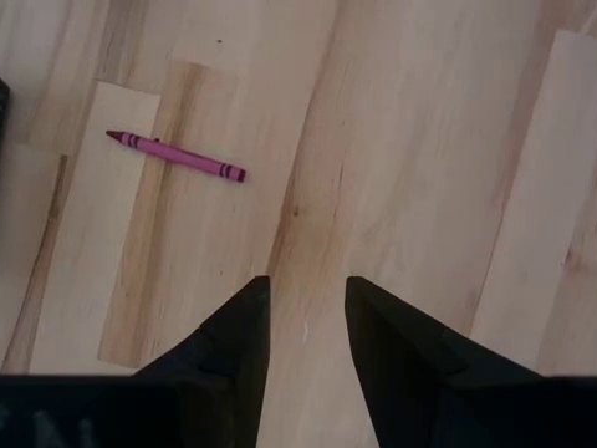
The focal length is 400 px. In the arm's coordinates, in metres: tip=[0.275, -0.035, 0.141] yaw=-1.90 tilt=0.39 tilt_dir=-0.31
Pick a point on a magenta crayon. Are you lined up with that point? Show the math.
Magenta crayon: pixel (175, 156)
Going straight down, the gripper lands at: (296, 266)
Error right in the image: about -0.076 m
Error up in the image: about 0.070 m
Image right, in the arm's axes = (cos(yaw), sin(yaw)) = (cos(-1.90), sin(-1.90)) = (-0.323, -0.946)
Image up, in the arm's axes = (-sin(yaw), cos(yaw)) = (0.946, -0.323)
Move = error right * image right + error up * image up = -0.076 * (-0.323, -0.946) + 0.070 * (0.946, -0.323) = (0.091, 0.049) m
Target = tip + move = (0.275, -0.035) + (0.091, 0.049) = (0.366, 0.014) m
Length of the move = sqrt(0.091^2 + 0.049^2) = 0.103 m
Lined up (within 0.02 m)? 0.103 >= 0.02, so no
